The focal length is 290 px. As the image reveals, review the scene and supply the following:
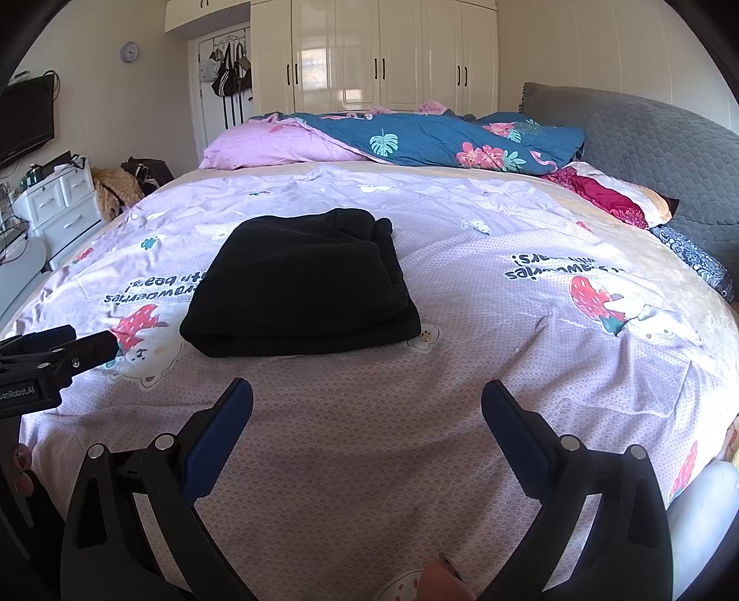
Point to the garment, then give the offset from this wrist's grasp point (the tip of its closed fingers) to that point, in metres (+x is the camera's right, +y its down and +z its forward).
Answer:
(300, 287), offset (-0.055, -0.050, 0.097)

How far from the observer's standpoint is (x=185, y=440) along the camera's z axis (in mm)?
62

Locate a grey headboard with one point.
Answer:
[647,153]

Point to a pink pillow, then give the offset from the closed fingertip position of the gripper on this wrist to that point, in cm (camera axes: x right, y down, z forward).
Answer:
(273, 148), offset (-41.6, -71.6, 93.4)

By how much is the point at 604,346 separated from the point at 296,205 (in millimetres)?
564

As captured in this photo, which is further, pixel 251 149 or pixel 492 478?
pixel 251 149

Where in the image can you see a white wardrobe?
[379, 56]

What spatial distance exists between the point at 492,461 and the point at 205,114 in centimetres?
389.3

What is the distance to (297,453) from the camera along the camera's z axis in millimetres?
149

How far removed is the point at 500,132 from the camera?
93.3cm

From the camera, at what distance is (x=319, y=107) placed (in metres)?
2.175

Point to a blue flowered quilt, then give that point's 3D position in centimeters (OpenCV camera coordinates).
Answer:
[444, 139], at (28.3, -60.8, 89.8)

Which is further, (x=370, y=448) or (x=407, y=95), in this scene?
(x=407, y=95)

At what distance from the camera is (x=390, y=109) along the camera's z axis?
2.233 meters

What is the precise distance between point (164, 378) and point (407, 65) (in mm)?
2903

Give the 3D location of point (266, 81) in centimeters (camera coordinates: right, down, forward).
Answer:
(-94.6, -208.0, 192.6)

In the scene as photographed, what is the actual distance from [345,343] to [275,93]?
2823 millimetres

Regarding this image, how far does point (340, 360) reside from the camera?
0.725ft

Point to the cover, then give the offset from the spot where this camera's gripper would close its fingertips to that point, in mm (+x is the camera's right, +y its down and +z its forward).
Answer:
(508, 352), offset (119, 5, 88)

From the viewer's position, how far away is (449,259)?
36.1cm

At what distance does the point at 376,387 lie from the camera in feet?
0.631

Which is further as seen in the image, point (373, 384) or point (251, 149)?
point (251, 149)

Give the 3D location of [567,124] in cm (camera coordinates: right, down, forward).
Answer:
(117.2, -104.7, 109.2)
